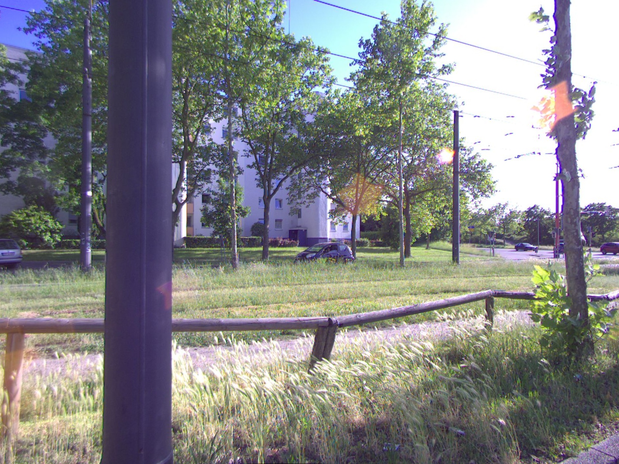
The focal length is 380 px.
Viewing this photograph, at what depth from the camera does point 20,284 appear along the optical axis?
9034mm

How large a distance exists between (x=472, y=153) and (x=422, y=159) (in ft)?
17.8

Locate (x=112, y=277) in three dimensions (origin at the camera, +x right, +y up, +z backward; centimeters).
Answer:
(-547, -121, -1030)

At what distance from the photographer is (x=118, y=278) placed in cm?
1027

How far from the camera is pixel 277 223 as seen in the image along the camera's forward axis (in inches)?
2091

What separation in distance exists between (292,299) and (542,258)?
5.24m

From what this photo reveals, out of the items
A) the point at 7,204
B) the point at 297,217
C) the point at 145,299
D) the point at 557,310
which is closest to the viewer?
the point at 557,310

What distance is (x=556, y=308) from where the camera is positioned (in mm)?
4601

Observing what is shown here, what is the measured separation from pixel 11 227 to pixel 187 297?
36.6 m

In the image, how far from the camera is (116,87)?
173 cm

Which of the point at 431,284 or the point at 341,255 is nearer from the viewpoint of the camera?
the point at 431,284

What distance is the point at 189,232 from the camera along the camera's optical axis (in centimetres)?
4295

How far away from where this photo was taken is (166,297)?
783 centimetres

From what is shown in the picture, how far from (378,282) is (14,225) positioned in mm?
33229

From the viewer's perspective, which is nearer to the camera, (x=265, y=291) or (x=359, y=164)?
(x=265, y=291)

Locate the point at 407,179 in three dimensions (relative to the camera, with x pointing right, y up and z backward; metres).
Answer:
(9.75, 4.95, -38.52)

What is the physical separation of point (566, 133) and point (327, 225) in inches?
2122

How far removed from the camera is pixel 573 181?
4.48 m

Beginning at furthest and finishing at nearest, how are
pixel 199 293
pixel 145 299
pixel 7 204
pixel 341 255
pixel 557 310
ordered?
pixel 7 204, pixel 341 255, pixel 199 293, pixel 145 299, pixel 557 310

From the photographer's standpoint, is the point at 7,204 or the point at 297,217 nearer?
the point at 7,204

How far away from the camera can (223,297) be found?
8.27m

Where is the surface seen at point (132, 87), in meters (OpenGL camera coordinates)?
(-0.84, 0.65, -1.76)

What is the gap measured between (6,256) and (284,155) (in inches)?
734
